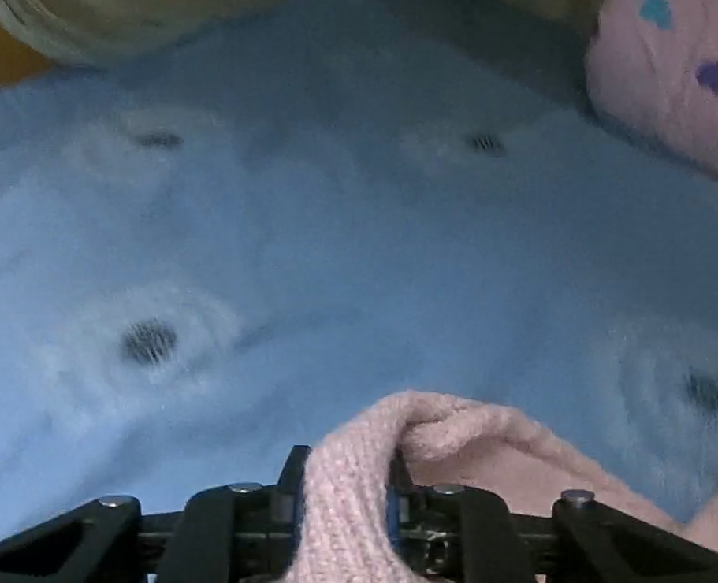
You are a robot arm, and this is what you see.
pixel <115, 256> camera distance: 427 millimeters
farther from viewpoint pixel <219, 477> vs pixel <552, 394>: pixel <552, 394>
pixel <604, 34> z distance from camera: 663 millimeters
